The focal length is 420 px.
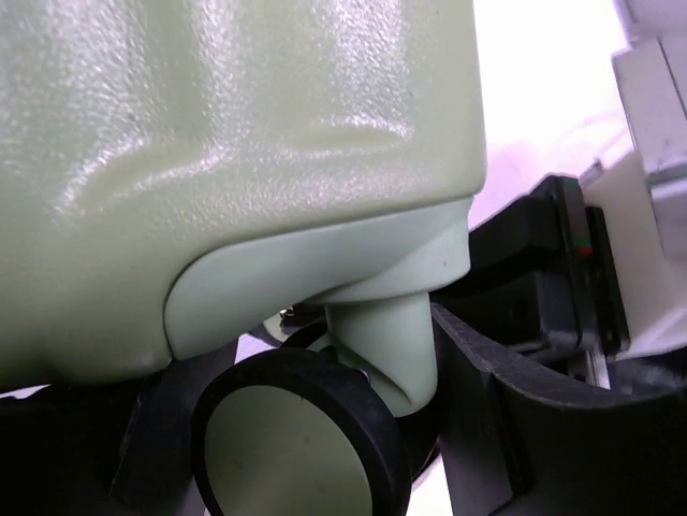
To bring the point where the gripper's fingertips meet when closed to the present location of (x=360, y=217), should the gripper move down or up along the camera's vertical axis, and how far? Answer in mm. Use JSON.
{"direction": "up", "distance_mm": 24}

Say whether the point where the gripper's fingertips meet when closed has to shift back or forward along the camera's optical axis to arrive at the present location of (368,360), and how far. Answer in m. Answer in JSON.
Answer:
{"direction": "back", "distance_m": 0.052}

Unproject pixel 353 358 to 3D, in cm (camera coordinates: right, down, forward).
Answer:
(0.2, 2.2, 10.0)

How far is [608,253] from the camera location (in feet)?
0.42

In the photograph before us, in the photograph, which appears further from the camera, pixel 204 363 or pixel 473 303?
pixel 473 303

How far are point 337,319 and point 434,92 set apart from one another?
5.3 centimetres

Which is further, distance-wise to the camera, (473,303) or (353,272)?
(473,303)

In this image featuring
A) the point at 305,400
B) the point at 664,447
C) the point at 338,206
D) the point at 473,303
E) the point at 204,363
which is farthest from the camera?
the point at 473,303

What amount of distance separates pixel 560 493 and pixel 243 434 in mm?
66

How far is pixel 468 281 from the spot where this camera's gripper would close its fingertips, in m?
0.05

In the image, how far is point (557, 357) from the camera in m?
0.13

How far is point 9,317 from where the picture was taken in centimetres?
5.6

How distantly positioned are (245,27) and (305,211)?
28 millimetres

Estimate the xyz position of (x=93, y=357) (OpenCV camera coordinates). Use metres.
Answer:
(-0.038, 0.014, 0.063)

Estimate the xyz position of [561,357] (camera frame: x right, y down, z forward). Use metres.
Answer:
(0.066, 0.029, 0.128)

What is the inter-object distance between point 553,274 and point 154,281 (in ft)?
0.38

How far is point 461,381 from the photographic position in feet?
0.34

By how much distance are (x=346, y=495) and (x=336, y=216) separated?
6.0 cm

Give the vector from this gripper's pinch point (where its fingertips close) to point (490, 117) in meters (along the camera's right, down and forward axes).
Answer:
(0.137, -0.149, 0.232)

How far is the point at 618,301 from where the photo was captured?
0.398 ft

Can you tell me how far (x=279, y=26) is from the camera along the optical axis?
0.204ft

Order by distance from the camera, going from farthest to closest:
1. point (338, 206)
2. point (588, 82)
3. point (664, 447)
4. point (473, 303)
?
point (588, 82)
point (473, 303)
point (338, 206)
point (664, 447)

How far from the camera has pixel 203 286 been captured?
0.211 feet

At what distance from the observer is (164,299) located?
0.205 feet

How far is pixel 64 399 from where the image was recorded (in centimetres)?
6.6

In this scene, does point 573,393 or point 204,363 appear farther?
point 204,363

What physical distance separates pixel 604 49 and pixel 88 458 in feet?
1.80
